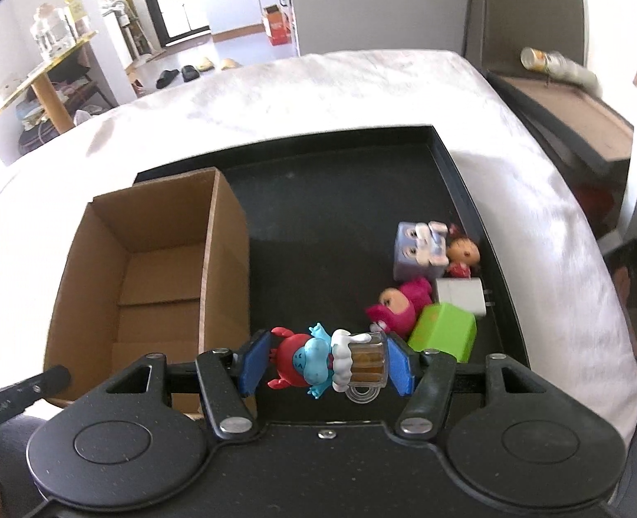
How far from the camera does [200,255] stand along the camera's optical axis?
11.66 inches

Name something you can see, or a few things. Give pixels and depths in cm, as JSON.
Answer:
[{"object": "white charger", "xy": [460, 294], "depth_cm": 24.7}, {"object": "black tray", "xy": [331, 214], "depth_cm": 32.6}, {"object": "white fluffy cover", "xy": [545, 222], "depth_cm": 28.2}, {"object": "dark cabinet", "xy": [565, 99], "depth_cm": 51.1}, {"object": "beer mug", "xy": [327, 360], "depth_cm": 12.3}, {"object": "small doll", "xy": [462, 255], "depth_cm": 25.8}]

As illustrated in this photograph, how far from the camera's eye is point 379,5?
42.89 inches

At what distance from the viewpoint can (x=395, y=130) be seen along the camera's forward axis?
35.1 centimetres

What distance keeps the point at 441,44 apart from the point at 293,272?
1653 millimetres

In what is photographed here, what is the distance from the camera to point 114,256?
0.276m

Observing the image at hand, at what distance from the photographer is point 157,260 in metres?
0.299

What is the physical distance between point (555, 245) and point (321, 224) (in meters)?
0.266

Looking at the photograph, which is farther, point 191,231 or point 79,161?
point 79,161

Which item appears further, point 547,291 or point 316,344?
point 547,291

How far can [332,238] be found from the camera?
12.25 inches

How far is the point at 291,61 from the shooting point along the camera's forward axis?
0.582 m

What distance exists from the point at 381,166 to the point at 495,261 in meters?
0.180

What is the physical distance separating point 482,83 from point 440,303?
1.592ft

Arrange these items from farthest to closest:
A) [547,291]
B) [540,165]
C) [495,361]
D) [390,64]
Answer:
[390,64] > [540,165] > [547,291] > [495,361]

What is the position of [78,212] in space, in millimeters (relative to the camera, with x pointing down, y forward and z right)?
(-81, 408, -416)

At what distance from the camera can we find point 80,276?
0.220 meters

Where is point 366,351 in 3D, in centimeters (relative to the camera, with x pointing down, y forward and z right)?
(3.8, 12.2, 2.0)
